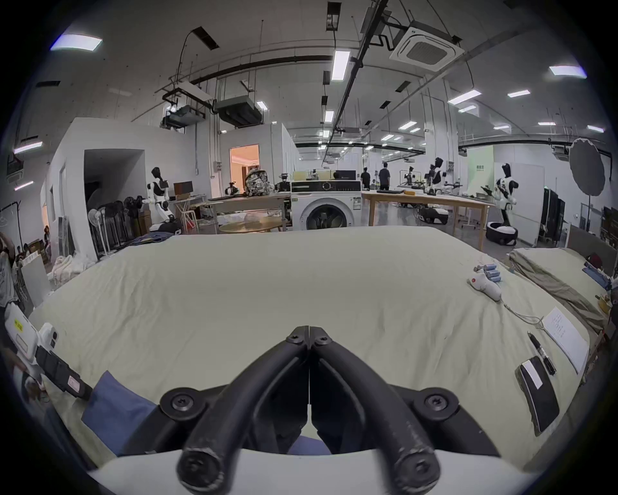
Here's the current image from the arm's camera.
What's the depth of the point at (190, 359) in this frame? No need to be exact.
244 mm.
Given the point at (328, 258) and the point at (370, 324), return the one farther from the camera.
The point at (328, 258).
Which is the far one, the point at (230, 143) or the point at (163, 233)?
The point at (230, 143).
Please tell me the depth of the point at (177, 334) as seen from the camera. No need to be exact.
291 mm.
How far do you reckon the point at (452, 142) is from the point at (230, 143)? No need to be exact.
7970 mm.
camera to the point at (452, 142) distance pls
No need to be exact.
4423 mm.
